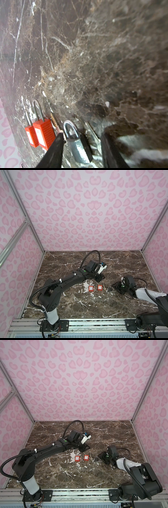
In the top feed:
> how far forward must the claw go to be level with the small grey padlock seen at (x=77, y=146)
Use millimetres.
approx. 8 mm
